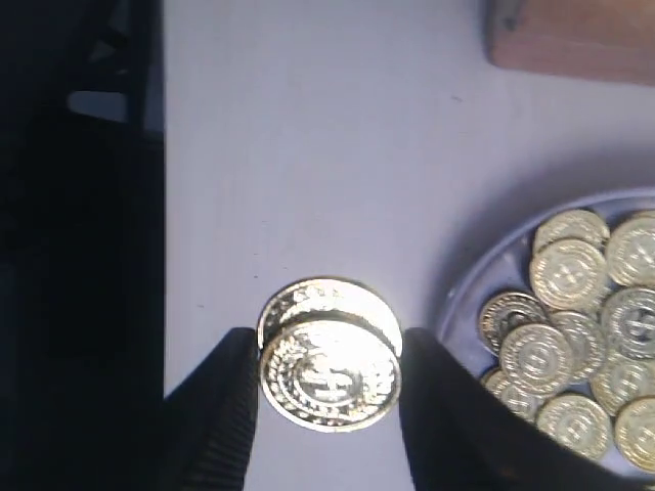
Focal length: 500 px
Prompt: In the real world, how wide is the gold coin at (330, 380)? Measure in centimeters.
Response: 3.2 cm

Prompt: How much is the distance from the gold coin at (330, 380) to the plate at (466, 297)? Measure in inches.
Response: 5.9 in

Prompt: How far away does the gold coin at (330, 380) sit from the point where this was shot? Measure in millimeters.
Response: 114 mm

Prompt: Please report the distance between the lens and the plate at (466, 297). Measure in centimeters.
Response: 24.9 cm

